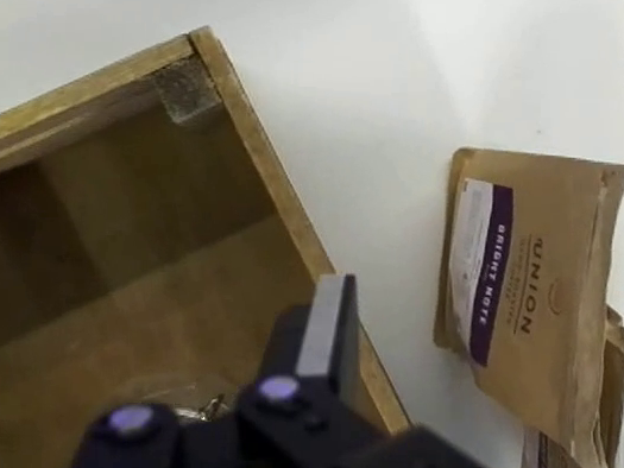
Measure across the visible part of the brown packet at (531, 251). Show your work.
Physical size ~ 12.7 cm
Opposite edges: (519, 418), (539, 154)
Size in the image = sqrt((539 - 519)**2 + (418 - 154)**2) = 265 px
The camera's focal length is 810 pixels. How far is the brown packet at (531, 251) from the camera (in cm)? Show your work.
Depth = focal length * physical size / size in the image = 810 * 12.7 / 265 = 38.8 cm
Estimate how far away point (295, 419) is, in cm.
10.7
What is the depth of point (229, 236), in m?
0.482
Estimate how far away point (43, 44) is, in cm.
45.9
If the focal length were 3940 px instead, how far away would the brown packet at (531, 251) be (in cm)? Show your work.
Depth = focal length * physical size / size in the image = 3940 * 12.7 / 265 = 188.8 cm
